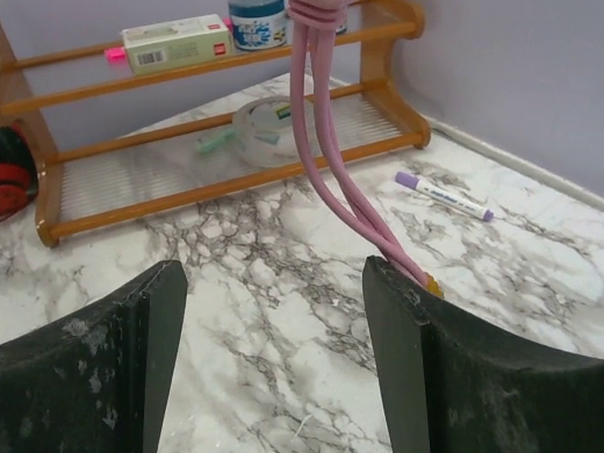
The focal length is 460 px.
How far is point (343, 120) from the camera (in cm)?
68.4
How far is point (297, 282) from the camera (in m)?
0.454
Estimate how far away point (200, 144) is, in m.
0.620
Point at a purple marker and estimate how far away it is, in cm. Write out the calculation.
Location: (405, 179)
Edge pixels: (396, 175), (492, 218)
Size in the image = √((492 - 396)² + (218 - 175)²) = 105 px
Actual size ≈ 12.3 cm
Distance from the camera = focal length · actual size / size in the image = 460 · 12.3 / 105 = 53.9 cm
